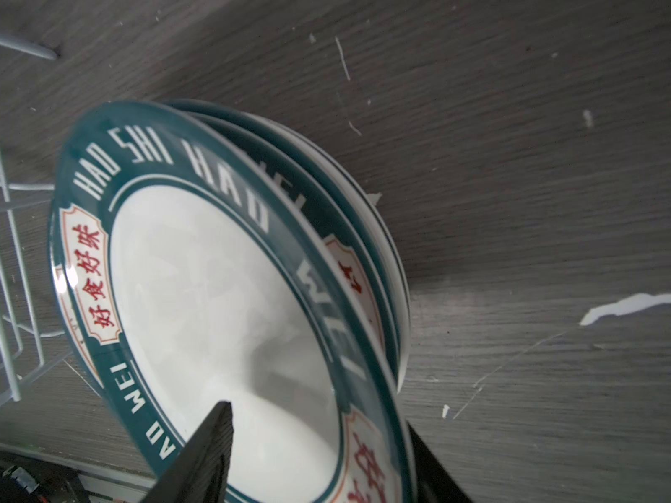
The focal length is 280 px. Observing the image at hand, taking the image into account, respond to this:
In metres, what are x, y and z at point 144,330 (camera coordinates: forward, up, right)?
(0.130, -0.037, -0.095)

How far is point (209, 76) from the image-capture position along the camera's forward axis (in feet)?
0.43

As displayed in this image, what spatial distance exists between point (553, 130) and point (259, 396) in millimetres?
143

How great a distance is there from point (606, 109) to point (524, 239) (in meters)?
0.05

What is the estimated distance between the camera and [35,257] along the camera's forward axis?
203 mm

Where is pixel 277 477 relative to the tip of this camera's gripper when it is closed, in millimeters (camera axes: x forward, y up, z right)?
(16, -33, -14)

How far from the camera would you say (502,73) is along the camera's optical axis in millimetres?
109

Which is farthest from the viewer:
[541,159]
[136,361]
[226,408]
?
[136,361]

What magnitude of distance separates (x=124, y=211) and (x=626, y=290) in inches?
7.77

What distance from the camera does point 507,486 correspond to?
16.0 cm

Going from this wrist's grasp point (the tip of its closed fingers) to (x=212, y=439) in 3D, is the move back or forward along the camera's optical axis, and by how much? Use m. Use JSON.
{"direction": "back", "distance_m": 0.022}

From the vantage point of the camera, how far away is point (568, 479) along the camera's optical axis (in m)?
0.15

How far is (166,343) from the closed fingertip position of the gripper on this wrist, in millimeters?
79

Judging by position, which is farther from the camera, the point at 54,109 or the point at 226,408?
the point at 54,109

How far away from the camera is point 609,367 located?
0.428 ft

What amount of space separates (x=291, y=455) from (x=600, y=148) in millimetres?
152

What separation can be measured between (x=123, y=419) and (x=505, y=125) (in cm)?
22.3

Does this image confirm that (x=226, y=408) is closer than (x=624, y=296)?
Yes

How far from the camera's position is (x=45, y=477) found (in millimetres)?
303

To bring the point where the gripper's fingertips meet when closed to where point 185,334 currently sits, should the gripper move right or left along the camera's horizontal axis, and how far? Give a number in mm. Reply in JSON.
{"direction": "left", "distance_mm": 57}

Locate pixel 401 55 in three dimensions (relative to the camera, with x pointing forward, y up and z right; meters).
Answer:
(0.113, 0.071, 0.025)

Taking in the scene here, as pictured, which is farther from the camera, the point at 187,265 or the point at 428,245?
the point at 428,245

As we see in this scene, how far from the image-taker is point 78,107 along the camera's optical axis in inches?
6.05

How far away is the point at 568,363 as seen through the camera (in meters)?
0.13

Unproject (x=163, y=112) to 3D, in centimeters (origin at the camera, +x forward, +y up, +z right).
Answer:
(6.6, 3.2, -4.3)

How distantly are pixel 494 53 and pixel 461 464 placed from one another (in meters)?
0.18

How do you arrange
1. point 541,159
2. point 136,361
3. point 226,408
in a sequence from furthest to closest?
point 136,361
point 541,159
point 226,408
